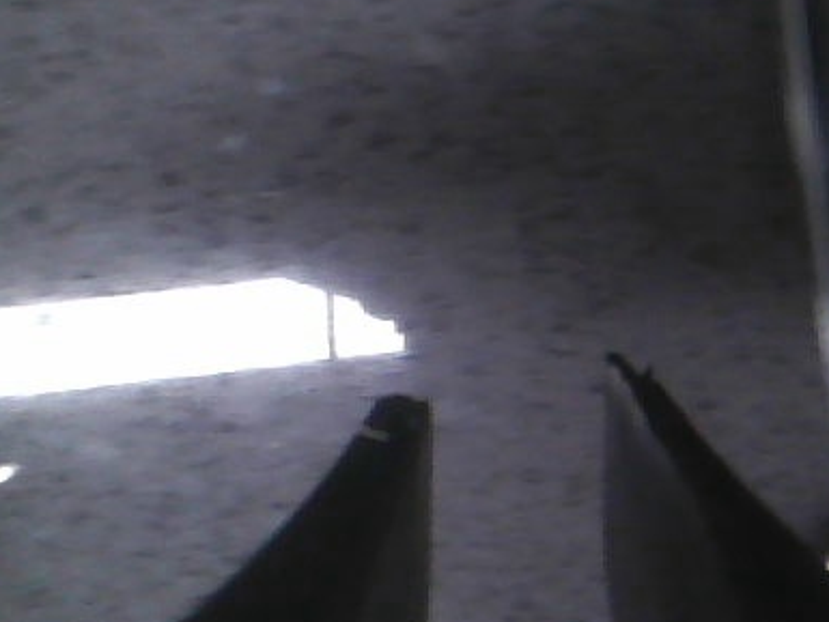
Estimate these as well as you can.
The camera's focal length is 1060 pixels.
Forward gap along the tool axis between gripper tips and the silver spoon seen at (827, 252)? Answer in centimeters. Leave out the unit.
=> 9
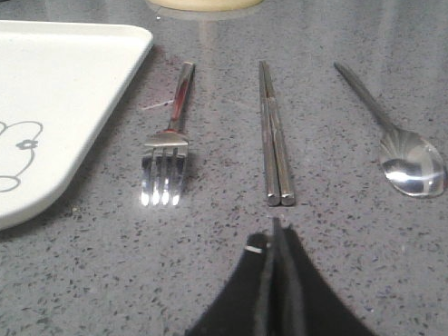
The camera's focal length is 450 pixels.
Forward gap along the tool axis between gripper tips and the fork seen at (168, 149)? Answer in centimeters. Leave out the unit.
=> 13
